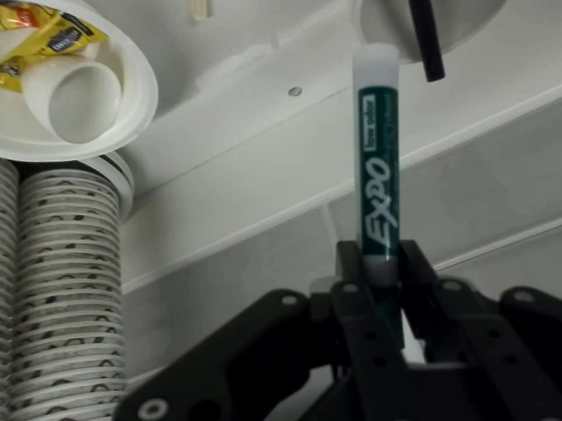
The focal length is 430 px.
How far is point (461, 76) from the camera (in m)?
0.416
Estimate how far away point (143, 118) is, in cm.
35.4
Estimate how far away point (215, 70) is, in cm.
38.7
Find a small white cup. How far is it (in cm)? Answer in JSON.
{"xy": [71, 85], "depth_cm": 32.0}
